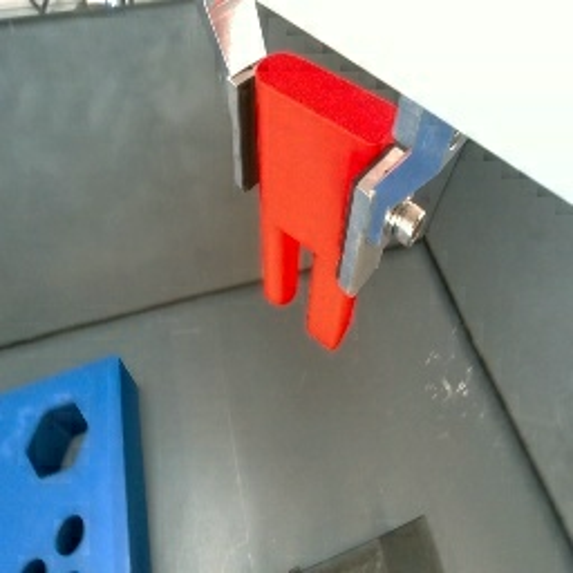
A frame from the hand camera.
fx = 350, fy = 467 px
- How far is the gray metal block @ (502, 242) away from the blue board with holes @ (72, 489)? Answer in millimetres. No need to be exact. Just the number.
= 409
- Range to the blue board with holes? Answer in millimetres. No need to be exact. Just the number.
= 246
